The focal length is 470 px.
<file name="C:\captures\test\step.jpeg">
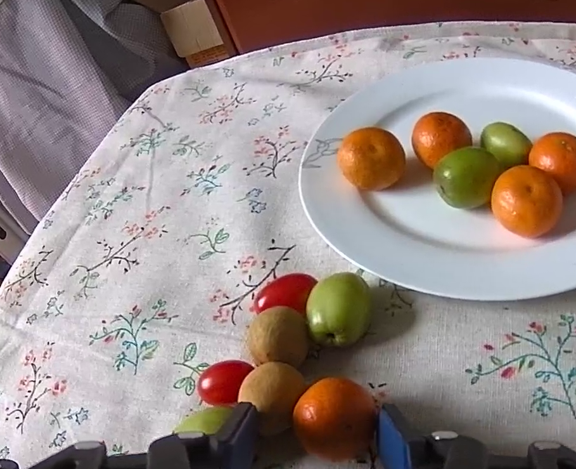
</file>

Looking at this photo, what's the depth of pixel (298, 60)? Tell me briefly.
About 15.9 inches from the camera.

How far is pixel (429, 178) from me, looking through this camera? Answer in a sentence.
That's 9.6 inches.

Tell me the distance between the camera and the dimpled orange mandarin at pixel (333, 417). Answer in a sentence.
It's 5.8 inches away.

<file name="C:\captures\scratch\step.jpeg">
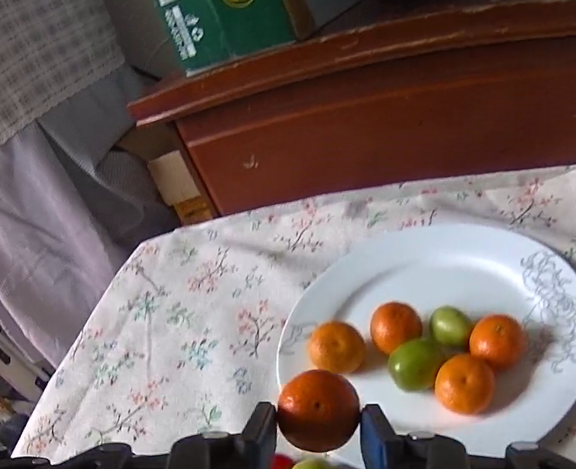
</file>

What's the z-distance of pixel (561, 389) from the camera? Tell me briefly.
Estimated at 8.2 inches.

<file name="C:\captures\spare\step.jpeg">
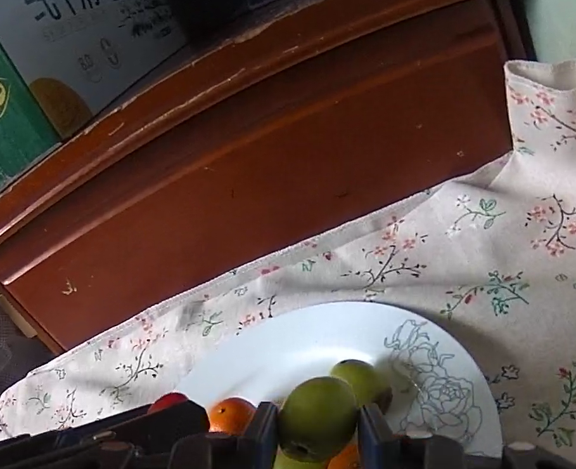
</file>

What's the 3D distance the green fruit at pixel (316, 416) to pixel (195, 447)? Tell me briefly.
About 2.0 inches, straight-line.

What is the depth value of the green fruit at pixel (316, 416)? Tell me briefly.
Looks like 5.0 inches.

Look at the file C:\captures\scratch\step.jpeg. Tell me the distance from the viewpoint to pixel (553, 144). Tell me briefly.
Maybe 13.9 inches.

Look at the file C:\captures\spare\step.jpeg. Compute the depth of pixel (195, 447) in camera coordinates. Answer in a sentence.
It's 3.4 inches away.

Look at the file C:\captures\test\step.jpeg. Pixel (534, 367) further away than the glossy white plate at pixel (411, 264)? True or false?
false

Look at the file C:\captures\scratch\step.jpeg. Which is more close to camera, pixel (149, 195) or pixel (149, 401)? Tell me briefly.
Going with pixel (149, 401).

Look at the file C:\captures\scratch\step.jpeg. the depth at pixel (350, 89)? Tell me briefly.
14.8 inches, roughly.

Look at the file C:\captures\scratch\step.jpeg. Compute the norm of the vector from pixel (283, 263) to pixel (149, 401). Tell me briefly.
Approximately 6.3 inches.

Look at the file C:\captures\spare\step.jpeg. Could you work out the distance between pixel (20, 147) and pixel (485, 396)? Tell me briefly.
Close to 12.3 inches.

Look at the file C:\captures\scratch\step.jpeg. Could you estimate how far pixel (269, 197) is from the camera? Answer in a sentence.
It's 18.3 inches away.

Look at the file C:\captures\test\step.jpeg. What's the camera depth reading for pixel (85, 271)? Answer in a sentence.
Pixel (85, 271) sits about 11.9 inches away.

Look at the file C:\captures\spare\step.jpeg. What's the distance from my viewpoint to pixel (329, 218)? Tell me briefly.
13.2 inches.

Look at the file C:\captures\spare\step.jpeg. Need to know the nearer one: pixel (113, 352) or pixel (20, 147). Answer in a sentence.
Pixel (20, 147) is in front.

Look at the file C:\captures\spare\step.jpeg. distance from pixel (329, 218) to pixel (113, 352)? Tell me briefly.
Close to 8.3 inches.

